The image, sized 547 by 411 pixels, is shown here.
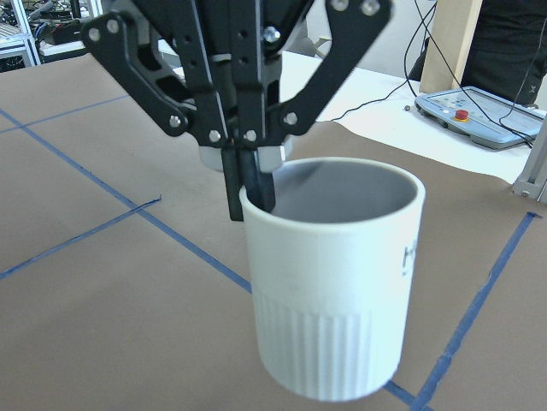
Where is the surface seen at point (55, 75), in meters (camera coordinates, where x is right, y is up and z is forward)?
(-0.561, 0.329, 1.011)

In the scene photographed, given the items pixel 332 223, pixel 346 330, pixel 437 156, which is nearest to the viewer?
pixel 346 330

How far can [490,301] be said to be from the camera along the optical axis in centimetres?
40.3

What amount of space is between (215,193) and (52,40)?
4.866 feet

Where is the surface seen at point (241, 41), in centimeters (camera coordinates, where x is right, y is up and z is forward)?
(-1.4, 7.1, 17.2)

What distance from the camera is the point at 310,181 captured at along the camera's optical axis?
0.704ft

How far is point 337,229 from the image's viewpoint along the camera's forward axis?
0.15 m

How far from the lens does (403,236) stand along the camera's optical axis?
0.533 feet

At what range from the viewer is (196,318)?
1.263 ft

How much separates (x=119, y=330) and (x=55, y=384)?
6.5 centimetres

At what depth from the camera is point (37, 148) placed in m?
0.68

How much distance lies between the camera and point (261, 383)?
1.081 ft

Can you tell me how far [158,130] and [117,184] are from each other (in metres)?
0.19

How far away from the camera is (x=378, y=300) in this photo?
0.16m

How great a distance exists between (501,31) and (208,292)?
1.30 meters

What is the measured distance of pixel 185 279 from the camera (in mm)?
428

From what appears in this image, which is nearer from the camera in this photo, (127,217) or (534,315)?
(534,315)

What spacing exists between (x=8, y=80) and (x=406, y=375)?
43.69 inches

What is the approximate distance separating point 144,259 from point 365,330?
344 millimetres

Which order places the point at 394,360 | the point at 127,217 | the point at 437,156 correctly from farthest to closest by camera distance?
the point at 437,156 > the point at 127,217 > the point at 394,360

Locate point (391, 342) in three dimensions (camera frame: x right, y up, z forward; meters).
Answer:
(0.054, -0.064, 0.183)

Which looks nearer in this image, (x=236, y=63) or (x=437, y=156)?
(x=236, y=63)

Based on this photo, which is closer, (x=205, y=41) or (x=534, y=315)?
(x=205, y=41)
